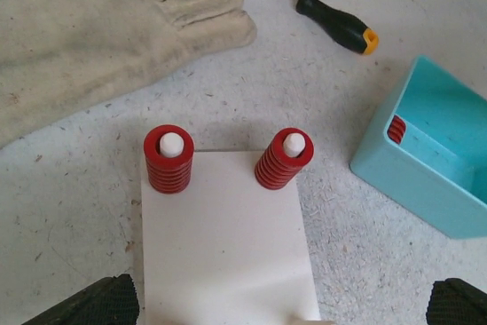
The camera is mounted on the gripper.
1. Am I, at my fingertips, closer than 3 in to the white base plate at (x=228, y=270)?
No
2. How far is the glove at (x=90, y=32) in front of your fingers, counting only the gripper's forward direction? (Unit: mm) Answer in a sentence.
Depth-wise, along the approach, the glove at (x=90, y=32) lies in front of the fingers by 222 mm.
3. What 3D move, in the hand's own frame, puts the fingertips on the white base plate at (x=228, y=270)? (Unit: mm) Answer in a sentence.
The gripper should go 42 mm to the left, 95 mm down and 121 mm forward.
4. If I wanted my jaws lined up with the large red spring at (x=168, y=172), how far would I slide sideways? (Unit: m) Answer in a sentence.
To line the gripper up with the large red spring at (x=168, y=172), it needs to move 0.073 m to the left.
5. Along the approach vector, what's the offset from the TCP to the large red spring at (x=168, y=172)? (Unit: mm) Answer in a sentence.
To be level with the large red spring at (x=168, y=172), the gripper must still advance 119 mm.
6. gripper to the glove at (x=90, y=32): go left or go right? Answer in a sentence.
For alignment with the glove at (x=90, y=32), the direction of travel is left.
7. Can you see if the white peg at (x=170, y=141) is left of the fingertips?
Yes
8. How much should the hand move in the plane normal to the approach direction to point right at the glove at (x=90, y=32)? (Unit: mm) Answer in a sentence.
It's 158 mm to the left and 58 mm up in the gripper's frame.
